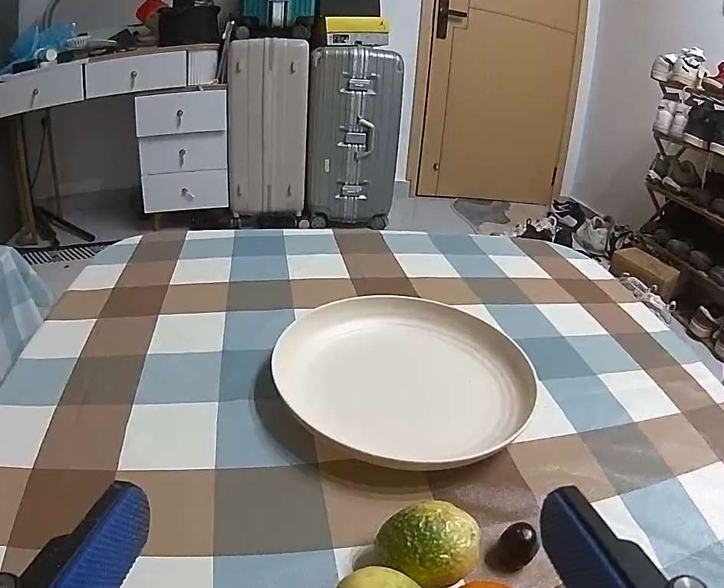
- Depth difference? pixel <413, 8> vs. the checked desk @ <203, 420>. Give it in feet. Roughly is fine.
- Depth difference is 6 feet.
- Depth difference? pixel <720, 272> vs. pixel <310, 405>. Give it in feet. Roughly is fine.
- Depth difference is 3 feet.
- Depth difference? pixel <291, 124> vs. the empty cream plate @ <405, 383>. Give it in feet. Roughly is fine.
- Depth difference is 4 feet.
- Depth difference? pixel <189, 42> vs. pixel <459, 244>. Give it in feet. Roughly is fine.
- Depth difference is 3 feet.
- depth of pixel <309, 177>
Give it in feet. Roughly is fine.
- Maybe 6 feet.
- Find the real distance, not the image one, between pixel <291, 124> and pixel <310, 405>. Give it in feet. Roughly is fine.
- It comes to 5 feet.
- I'm wondering how far the checked desk @ <203, 420> is from pixel <309, 177>. Give it in feet. Roughly is fine.
- I get 5 feet.
- Estimate the real-world distance between pixel <413, 8> and the empty cream plate @ <405, 383>. Give it in feet. Roughly is fine.
- My estimate is 7 feet.
